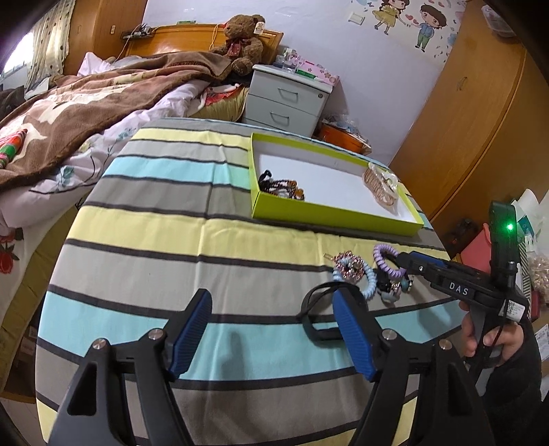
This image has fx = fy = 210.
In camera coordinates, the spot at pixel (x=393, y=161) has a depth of 1.267 m.
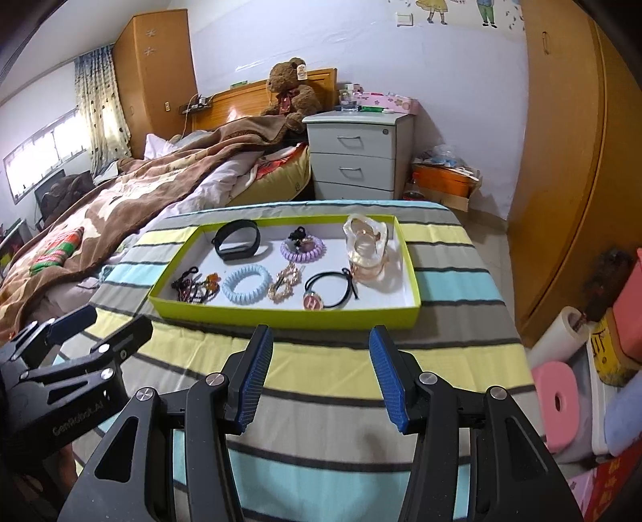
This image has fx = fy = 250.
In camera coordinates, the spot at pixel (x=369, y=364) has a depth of 0.189 m.
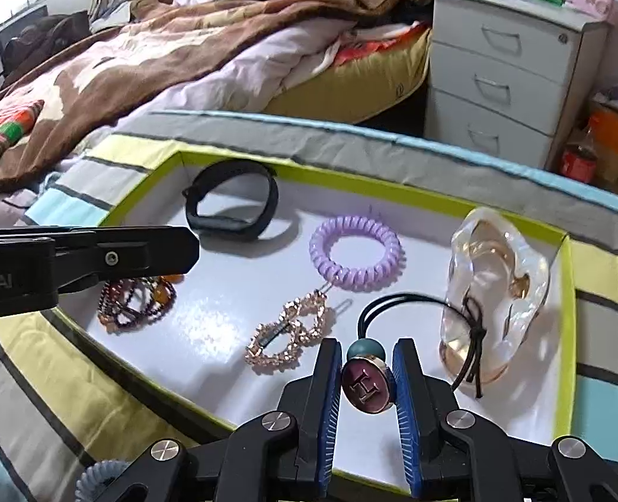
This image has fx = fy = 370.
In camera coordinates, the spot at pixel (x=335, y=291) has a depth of 0.198 m.
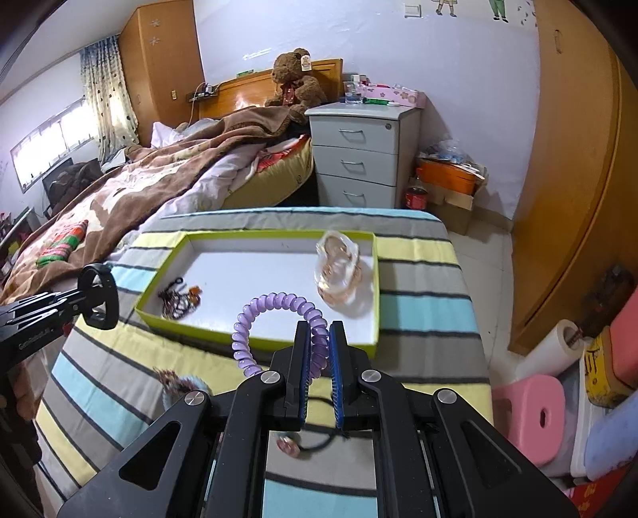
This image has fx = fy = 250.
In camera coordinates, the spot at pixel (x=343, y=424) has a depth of 0.065 m.
